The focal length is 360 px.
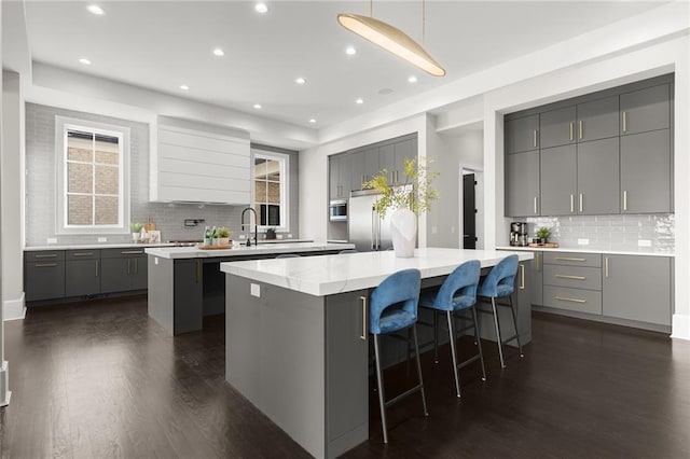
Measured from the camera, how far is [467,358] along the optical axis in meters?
3.02

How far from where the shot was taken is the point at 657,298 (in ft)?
12.5

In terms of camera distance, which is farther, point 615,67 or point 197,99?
point 197,99

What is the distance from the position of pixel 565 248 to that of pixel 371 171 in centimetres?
354

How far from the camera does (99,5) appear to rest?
11.4 ft

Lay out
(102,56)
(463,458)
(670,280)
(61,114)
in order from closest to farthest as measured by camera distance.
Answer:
1. (463,458)
2. (670,280)
3. (102,56)
4. (61,114)

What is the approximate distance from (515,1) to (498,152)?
2.09 metres

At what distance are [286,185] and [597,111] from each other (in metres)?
6.18

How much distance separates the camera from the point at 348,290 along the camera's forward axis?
1793 millimetres

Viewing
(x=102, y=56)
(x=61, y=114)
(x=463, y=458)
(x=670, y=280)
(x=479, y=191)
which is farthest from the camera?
(x=479, y=191)

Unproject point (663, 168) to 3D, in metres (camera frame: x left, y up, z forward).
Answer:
(-3.49, 0.67, 3.92)

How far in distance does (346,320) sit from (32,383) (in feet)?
8.00

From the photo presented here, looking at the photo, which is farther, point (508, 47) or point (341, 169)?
point (341, 169)

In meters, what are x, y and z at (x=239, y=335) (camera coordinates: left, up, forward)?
(0.71, -0.72, 2.42)

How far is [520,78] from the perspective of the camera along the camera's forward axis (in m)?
4.57

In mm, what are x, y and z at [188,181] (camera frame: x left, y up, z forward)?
(2742, 839, 6254)

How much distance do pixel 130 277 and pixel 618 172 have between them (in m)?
6.98

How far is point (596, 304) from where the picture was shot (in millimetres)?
4238

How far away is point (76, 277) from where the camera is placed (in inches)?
207

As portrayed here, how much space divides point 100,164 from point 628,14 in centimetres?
752

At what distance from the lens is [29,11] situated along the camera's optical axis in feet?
11.7

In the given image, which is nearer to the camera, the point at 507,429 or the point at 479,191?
the point at 507,429

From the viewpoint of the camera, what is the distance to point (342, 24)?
2252 millimetres
